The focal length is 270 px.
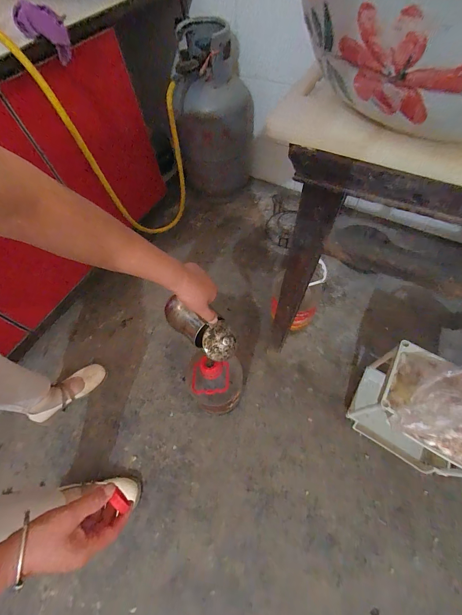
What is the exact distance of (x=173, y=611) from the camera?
2.393 feet

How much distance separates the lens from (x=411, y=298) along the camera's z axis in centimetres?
108.9

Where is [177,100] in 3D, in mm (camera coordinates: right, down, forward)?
(-215, -833, 1030)

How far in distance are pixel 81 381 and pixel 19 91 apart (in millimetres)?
837

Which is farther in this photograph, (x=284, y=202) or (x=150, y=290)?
(x=284, y=202)

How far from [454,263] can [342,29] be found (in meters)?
0.293

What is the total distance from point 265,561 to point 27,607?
59.6 centimetres

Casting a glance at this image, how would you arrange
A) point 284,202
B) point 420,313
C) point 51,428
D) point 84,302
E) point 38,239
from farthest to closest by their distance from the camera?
point 284,202, point 84,302, point 420,313, point 51,428, point 38,239

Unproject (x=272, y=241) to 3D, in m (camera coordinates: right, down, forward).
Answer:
(0.196, -0.322, 1.270)

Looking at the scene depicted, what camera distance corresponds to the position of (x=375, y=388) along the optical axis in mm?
935

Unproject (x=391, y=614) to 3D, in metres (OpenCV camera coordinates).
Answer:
(0.390, 0.737, 0.720)

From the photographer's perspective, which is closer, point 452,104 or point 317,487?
point 452,104

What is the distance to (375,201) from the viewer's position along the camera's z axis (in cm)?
31.0

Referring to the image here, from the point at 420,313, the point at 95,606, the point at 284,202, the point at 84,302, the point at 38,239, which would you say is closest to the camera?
the point at 38,239

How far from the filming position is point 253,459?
884 mm

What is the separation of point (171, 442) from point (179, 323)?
0.523 metres

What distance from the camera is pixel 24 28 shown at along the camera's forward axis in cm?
61.1

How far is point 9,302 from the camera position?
2.826ft

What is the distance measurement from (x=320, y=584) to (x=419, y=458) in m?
0.428

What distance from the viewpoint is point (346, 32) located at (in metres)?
0.183

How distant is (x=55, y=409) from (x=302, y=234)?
935mm

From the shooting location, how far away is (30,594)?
0.762 meters

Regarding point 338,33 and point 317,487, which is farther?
point 317,487
